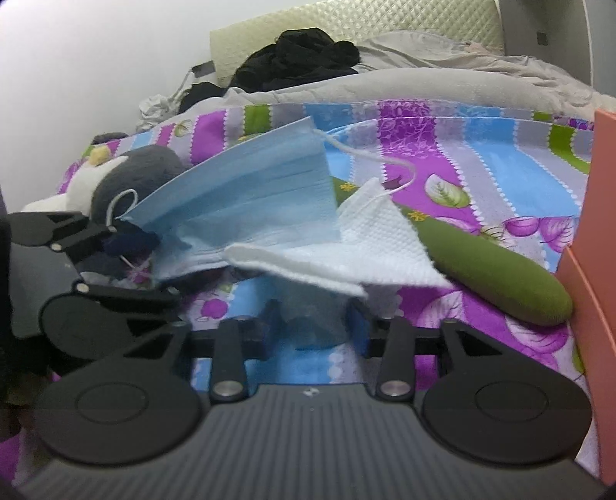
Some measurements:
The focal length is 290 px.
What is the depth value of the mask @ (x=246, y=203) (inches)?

8.1

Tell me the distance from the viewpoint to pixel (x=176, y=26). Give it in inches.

55.5

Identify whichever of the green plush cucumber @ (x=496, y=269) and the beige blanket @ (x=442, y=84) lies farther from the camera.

beige blanket

